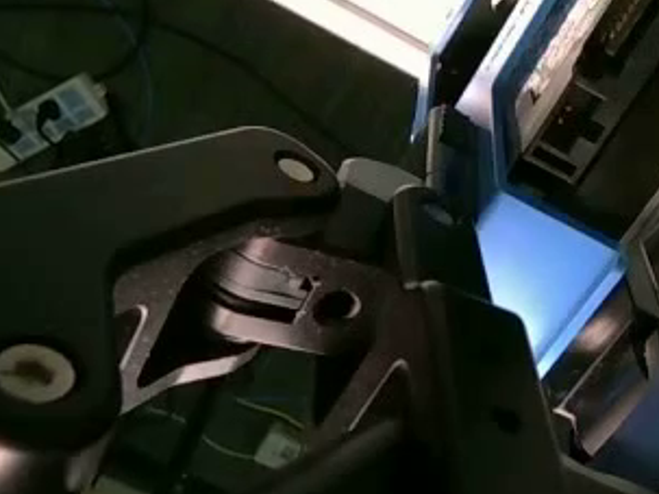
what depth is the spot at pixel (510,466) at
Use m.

Approximately 0.076 m.

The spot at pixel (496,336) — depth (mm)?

That's 92 mm.

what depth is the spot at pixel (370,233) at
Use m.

0.115 m.

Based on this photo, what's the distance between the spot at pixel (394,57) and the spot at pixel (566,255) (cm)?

About 36.4 cm.

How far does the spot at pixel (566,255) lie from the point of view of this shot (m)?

About 0.124 m from the camera.

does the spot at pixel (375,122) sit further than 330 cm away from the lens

no

